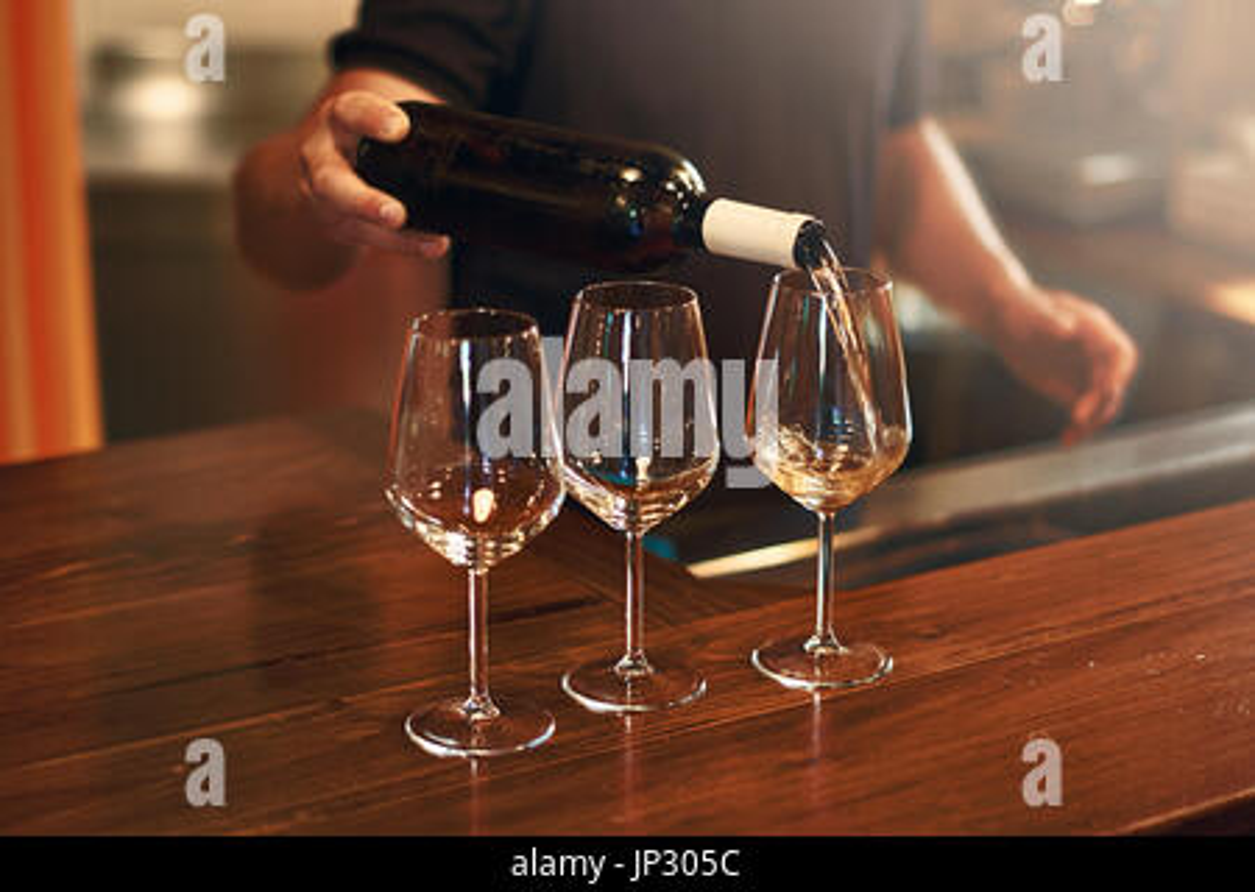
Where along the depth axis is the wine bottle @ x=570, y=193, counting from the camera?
151.3 centimetres.
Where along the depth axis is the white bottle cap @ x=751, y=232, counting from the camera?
138.3 centimetres.
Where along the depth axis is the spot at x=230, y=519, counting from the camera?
163.4 centimetres.
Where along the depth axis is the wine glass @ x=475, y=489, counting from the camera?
130.2 centimetres.
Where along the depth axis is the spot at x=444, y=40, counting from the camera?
188.9 centimetres.
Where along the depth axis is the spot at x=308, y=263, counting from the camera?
208.0 centimetres.
